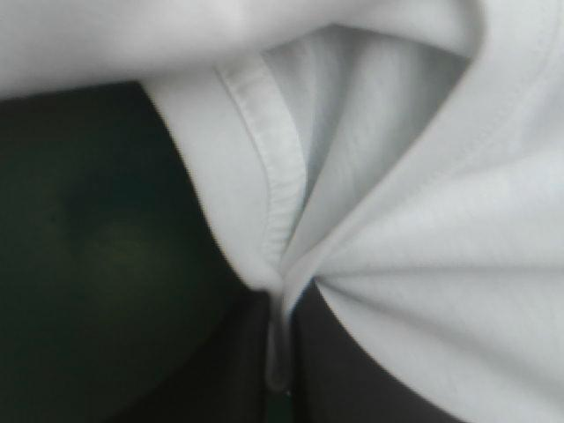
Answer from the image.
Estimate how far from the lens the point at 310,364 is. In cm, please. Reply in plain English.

The camera depth at the point at 310,364 is 7.5 cm.

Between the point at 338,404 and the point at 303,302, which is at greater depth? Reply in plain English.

Of the pair the point at 338,404 and the point at 303,302, the one farther out is the point at 303,302.

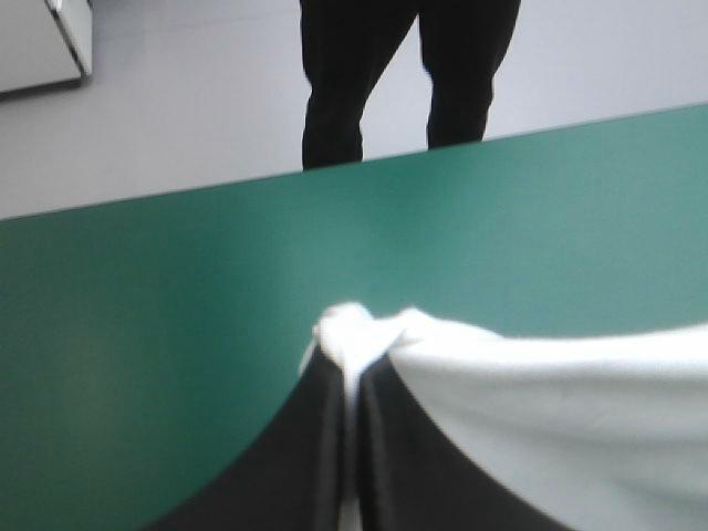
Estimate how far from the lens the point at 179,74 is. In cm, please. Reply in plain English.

The camera depth at the point at 179,74 is 214.3 cm.

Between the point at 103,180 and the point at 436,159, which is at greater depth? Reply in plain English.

Of the pair the point at 103,180 and the point at 436,159, the one farther out is the point at 103,180.

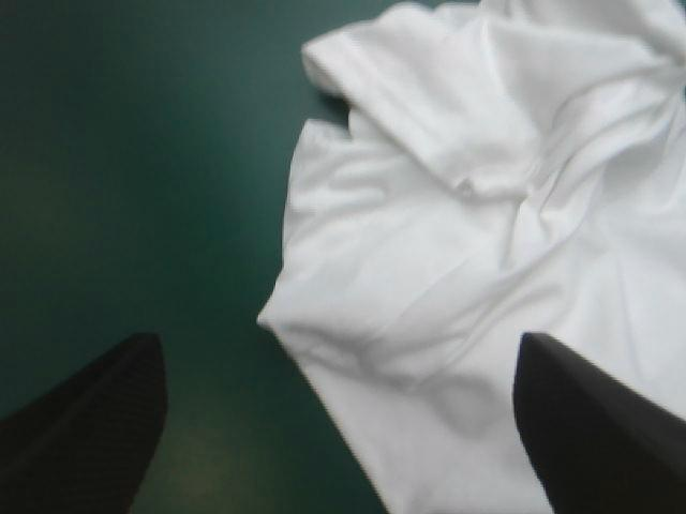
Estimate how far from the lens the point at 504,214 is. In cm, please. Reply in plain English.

The camera depth at the point at 504,214 is 30.9 cm.

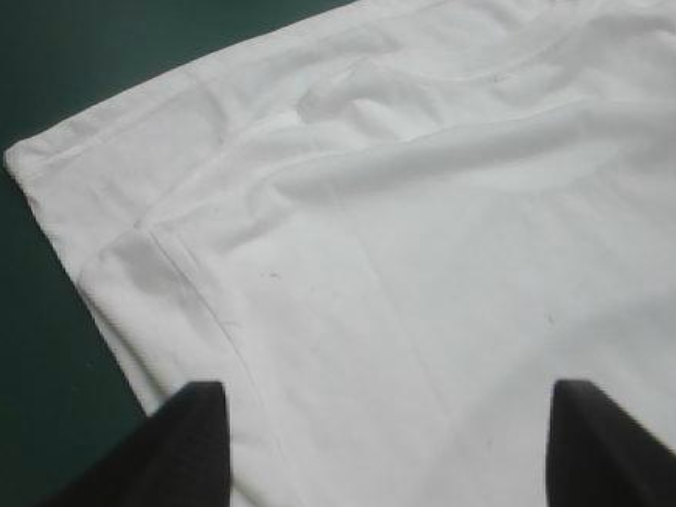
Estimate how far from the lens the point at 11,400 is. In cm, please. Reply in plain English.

The camera depth at the point at 11,400 is 40.2 cm.

